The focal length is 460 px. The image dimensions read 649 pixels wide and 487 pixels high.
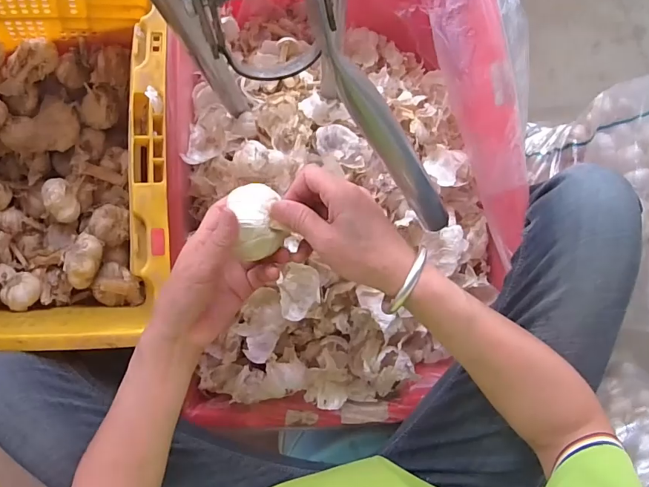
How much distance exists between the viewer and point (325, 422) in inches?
19.35

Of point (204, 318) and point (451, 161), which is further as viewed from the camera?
point (451, 161)

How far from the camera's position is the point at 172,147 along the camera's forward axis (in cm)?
47.7

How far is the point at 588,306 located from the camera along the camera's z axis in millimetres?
331

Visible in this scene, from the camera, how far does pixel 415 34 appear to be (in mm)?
585

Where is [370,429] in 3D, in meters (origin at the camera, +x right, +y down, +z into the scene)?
(0.063, 0.235, 0.545)

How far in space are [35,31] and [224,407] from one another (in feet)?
1.738

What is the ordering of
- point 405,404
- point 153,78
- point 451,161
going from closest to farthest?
point 153,78 < point 405,404 < point 451,161

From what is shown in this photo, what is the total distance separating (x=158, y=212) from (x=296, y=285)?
15.6 centimetres

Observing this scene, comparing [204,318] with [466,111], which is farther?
[466,111]

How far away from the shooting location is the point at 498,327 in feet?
1.063

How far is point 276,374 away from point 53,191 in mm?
348

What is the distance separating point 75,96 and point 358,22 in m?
0.422

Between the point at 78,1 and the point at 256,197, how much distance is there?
33.8 centimetres

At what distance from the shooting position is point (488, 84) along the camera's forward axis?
0.500m

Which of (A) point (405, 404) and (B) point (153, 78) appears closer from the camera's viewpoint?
(B) point (153, 78)

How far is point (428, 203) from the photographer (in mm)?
349

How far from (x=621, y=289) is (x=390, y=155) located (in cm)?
22.8

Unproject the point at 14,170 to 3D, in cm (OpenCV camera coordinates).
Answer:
(-43.3, -9.6, 53.0)

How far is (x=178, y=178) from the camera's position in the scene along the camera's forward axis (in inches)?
18.97

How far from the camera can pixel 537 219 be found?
38.2 cm

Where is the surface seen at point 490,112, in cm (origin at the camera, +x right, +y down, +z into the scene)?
(20.3, -15.1, 50.6)

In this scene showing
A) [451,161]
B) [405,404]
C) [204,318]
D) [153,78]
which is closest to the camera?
[204,318]
